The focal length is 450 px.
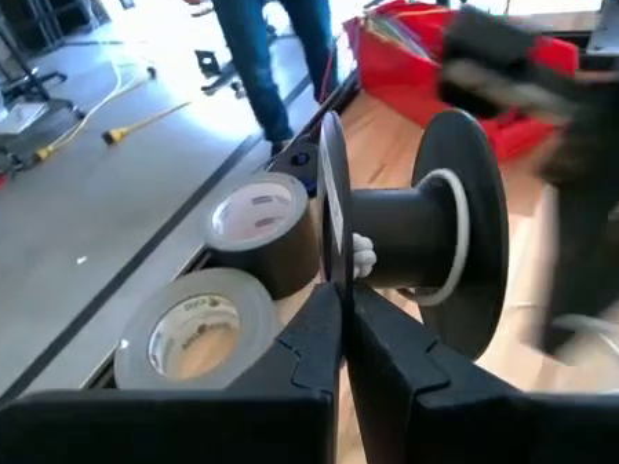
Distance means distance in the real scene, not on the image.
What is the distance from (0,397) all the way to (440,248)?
1.86m

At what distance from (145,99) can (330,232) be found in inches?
138.15

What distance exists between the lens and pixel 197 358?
16.14 inches

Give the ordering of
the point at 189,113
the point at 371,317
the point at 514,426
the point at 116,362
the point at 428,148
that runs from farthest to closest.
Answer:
1. the point at 189,113
2. the point at 116,362
3. the point at 428,148
4. the point at 371,317
5. the point at 514,426

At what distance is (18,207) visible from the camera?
249.7 centimetres

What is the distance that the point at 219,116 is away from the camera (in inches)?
110.96

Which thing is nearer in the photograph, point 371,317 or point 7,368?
point 371,317

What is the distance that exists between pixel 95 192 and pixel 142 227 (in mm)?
560

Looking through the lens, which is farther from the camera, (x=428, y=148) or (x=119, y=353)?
(x=119, y=353)

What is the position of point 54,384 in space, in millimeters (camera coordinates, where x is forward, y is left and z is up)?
(1496, 884, -530)

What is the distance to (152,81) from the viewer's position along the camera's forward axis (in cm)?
349.7

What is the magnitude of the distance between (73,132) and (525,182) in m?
3.32

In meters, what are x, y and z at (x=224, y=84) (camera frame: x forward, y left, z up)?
(3.158, 0.614, 1.053)

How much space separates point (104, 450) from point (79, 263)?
2.21 m

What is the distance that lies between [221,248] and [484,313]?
306 mm

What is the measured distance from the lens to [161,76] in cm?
355.4

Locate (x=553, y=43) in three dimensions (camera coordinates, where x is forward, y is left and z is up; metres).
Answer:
(0.454, -0.245, 0.190)

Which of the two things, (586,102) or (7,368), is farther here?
(7,368)

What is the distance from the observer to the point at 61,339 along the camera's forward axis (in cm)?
164.7

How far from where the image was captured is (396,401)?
0.06 meters

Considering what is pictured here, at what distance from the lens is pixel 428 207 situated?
0.424ft

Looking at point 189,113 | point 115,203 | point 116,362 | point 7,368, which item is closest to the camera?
point 116,362

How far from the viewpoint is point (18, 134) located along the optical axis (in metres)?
3.07
